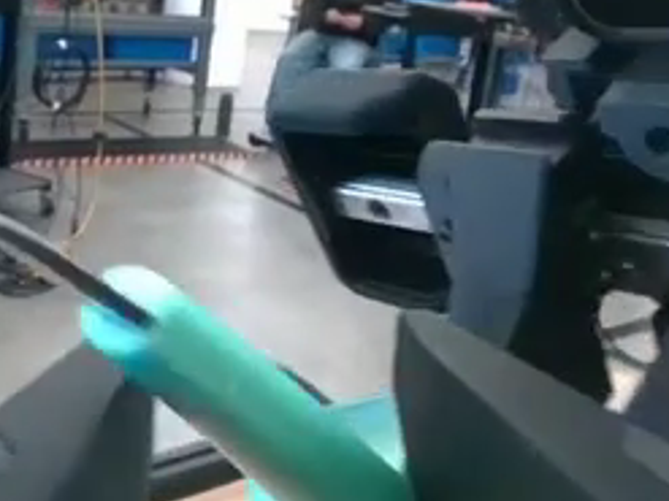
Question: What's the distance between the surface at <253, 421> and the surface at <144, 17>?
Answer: Around 15.7 feet

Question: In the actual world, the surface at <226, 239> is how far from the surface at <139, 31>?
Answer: Around 5.3 feet

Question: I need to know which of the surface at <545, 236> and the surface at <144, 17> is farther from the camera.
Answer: The surface at <144, 17>

